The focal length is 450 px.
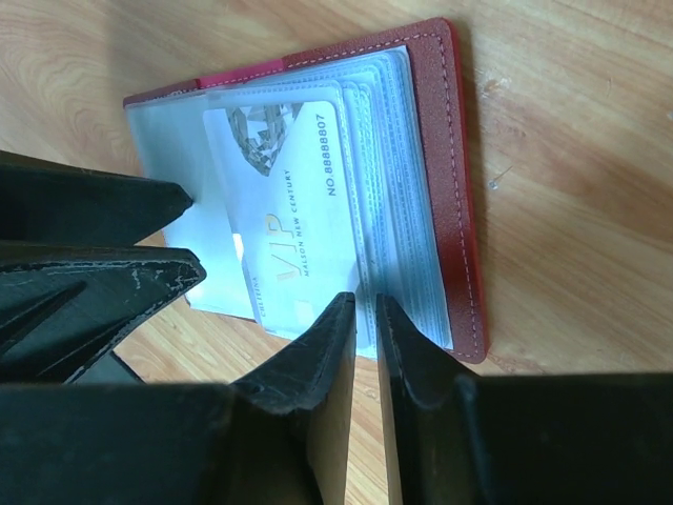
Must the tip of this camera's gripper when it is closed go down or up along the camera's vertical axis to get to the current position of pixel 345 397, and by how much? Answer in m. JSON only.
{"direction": "down", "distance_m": 0.021}

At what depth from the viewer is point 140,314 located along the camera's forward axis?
15.7cm

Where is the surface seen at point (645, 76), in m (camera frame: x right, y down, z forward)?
(0.068, -0.039, 0.094)

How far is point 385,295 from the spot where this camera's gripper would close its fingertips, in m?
0.013

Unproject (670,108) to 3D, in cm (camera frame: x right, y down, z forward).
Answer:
(7.4, -3.2, 9.3)

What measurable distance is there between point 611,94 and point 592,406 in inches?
3.73

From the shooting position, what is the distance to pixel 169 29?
0.585 ft

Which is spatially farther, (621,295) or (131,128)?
(131,128)

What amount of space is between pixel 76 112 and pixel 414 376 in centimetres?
23.9

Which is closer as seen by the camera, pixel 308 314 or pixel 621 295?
pixel 621 295

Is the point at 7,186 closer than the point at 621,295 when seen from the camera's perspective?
No

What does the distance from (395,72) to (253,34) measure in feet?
0.203

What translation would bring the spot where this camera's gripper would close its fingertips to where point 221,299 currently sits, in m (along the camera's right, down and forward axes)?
(-0.058, 0.004, 0.063)

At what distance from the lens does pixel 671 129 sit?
0.310ft

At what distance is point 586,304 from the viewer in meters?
0.120

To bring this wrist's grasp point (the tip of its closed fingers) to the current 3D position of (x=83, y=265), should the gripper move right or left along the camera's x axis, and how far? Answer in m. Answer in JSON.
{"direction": "left", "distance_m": 0.080}

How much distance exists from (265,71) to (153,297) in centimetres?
8.4

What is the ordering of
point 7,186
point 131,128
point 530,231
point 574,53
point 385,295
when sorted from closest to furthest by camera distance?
point 574,53, point 530,231, point 385,295, point 7,186, point 131,128

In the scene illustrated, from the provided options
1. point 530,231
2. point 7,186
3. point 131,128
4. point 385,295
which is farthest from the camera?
point 131,128

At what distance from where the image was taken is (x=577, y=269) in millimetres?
118

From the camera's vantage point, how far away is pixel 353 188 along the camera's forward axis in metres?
0.138

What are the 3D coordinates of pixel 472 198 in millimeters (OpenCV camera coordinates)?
(40, -16, 129)

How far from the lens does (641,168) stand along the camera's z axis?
0.101 metres

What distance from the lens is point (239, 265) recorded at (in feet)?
0.634

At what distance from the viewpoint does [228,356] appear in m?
0.243

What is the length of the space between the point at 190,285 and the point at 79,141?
145 mm

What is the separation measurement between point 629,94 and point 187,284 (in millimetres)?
140
